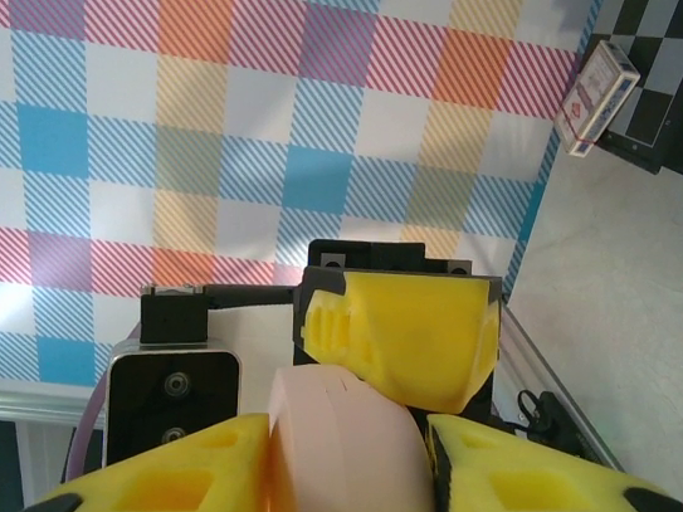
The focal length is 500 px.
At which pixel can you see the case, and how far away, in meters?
[349,466], 0.079 meters

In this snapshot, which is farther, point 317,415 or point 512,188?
point 512,188

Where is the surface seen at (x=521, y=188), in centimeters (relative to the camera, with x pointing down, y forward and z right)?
(-9.6, 69.9, 25.5)

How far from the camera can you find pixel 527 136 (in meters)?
0.67

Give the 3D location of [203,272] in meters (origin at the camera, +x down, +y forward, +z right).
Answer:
(0.024, 0.728, -0.203)

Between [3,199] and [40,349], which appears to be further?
[40,349]

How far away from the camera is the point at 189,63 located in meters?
0.62

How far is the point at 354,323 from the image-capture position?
4.31 inches

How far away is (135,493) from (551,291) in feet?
1.95

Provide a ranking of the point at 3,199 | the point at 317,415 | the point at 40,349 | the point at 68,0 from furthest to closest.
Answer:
the point at 40,349 > the point at 3,199 > the point at 68,0 > the point at 317,415

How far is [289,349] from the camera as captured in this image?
189 mm

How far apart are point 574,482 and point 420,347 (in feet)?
0.12

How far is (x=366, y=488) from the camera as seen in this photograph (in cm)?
7.7

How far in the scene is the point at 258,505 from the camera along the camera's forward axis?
8.8cm

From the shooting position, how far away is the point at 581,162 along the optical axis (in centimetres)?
56.3

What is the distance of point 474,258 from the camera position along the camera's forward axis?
0.74 meters

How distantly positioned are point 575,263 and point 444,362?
1.678 feet

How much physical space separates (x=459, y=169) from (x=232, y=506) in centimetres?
65.9
